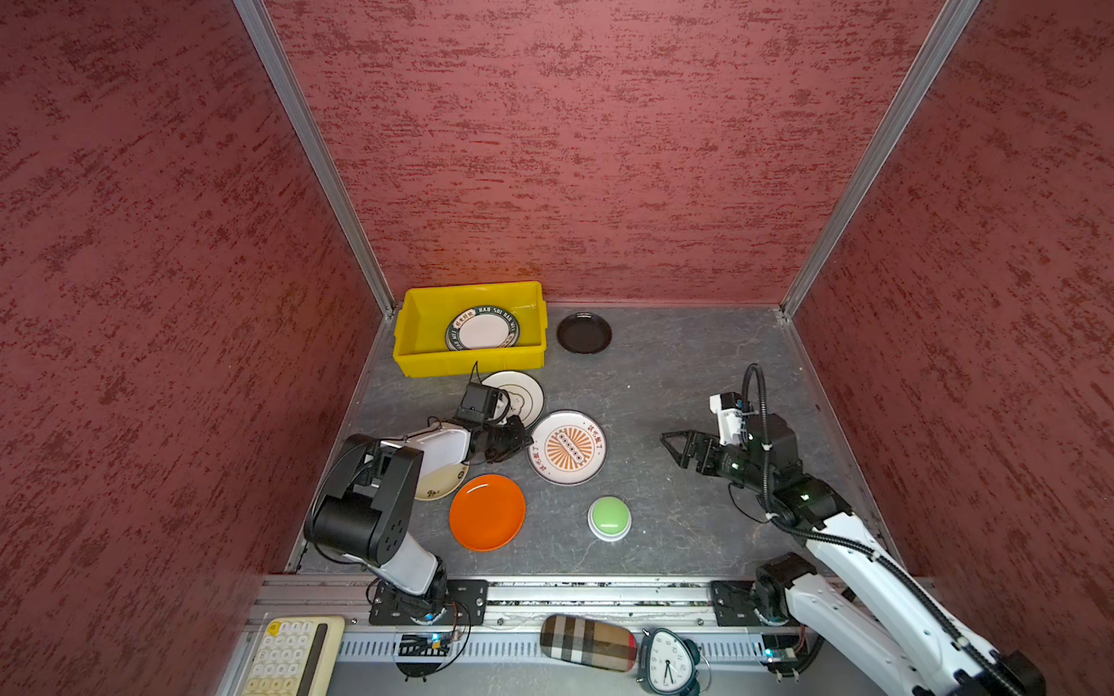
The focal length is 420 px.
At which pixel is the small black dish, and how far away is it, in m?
(582, 332), 1.167 m
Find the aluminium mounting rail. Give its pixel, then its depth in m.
(521, 601), 0.765 m
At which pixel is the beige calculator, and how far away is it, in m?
(299, 648), 0.689 m
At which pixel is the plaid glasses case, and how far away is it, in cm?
(578, 640), 69.0 cm
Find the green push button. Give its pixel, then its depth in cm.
(609, 518), 83.2 cm
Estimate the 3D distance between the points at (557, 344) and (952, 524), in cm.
88.1
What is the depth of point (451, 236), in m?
1.094
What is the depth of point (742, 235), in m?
1.099
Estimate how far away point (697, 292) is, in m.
1.256
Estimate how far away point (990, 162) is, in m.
0.693
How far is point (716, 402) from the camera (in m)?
0.748
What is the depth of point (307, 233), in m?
0.898
